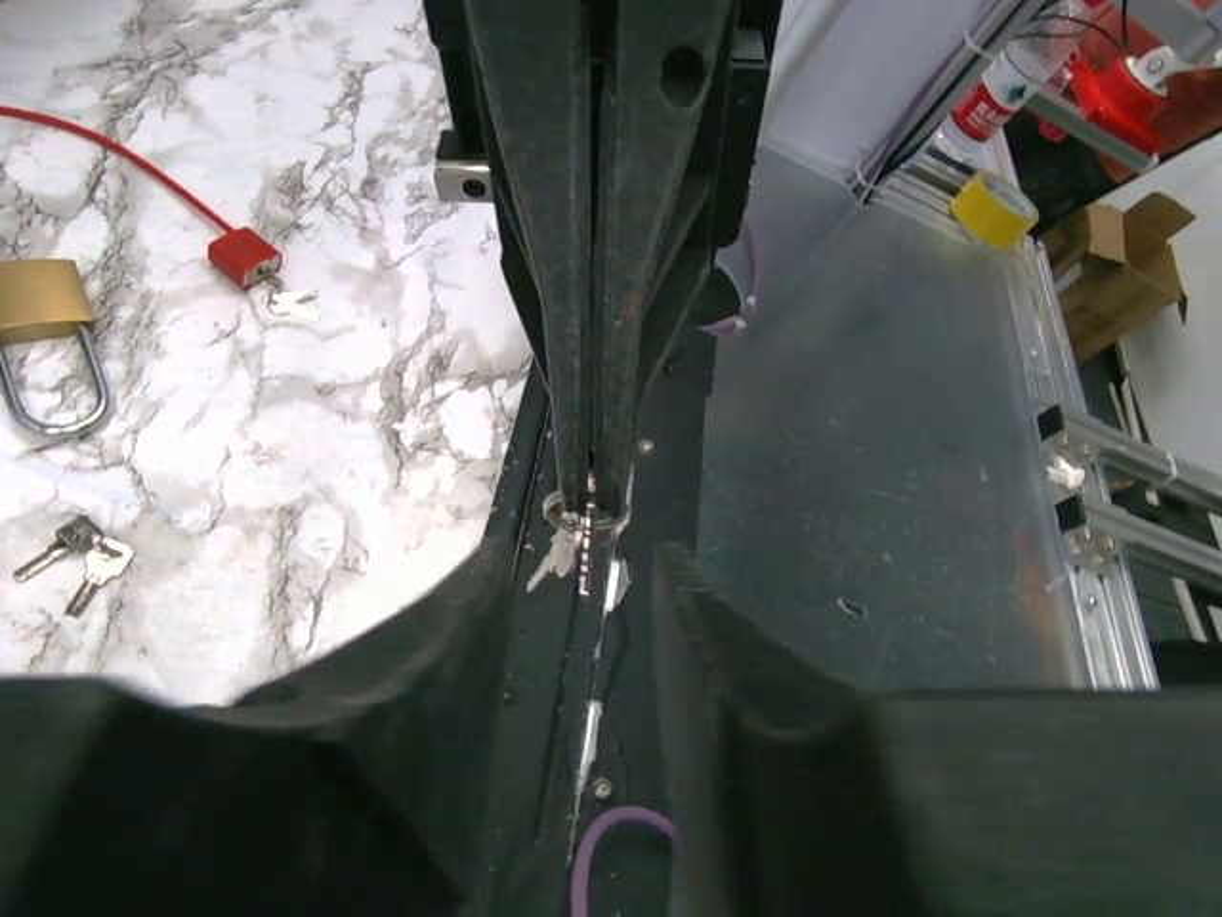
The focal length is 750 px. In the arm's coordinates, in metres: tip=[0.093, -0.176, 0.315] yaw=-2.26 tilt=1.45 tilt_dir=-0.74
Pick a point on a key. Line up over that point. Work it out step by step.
Key: pixel (79, 533)
Going straight down, the gripper lands at: (394, 796)
Error right in the picture ≈ -0.179 m
Error up in the picture ≈ 0.114 m
Picture right, in the arm's axes = (cos(yaw), sin(yaw)) = (cos(-2.26), sin(-2.26)) = (-0.636, -0.772)
Picture up, in the arm's axes = (-sin(yaw), cos(yaw)) = (0.772, -0.636)
Move = error right × picture right + error up × picture up = -0.179 × (-0.636, -0.772) + 0.114 × (0.772, -0.636) = (0.202, 0.066) m
New position = tip + move = (0.093, -0.176) + (0.202, 0.066) = (0.295, -0.110) m
Distance to move = √(0.202² + 0.066²) = 0.213 m
Lined up before the move (within 0.02 m)? 0.213 ≥ 0.02, so no
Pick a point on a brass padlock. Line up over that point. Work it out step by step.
Brass padlock: pixel (44, 304)
Going straight down, the gripper lands at: (394, 796)
Error right in the picture ≈ -0.235 m
Error up in the picture ≈ 0.239 m
Picture right, in the arm's axes = (cos(yaw), sin(yaw)) = (cos(-2.26), sin(-2.26)) = (-0.636, -0.772)
Picture up, in the arm's axes = (-sin(yaw), cos(yaw)) = (0.772, -0.636)
Move = error right × picture right + error up × picture up = -0.235 × (-0.636, -0.772) + 0.239 × (0.772, -0.636) = (0.334, 0.029) m
New position = tip + move = (0.093, -0.176) + (0.334, 0.029) = (0.427, -0.147) m
Distance to move = √(0.334² + 0.029²) = 0.335 m
Lined up before the move (within 0.02 m)? 0.335 ≥ 0.02, so no
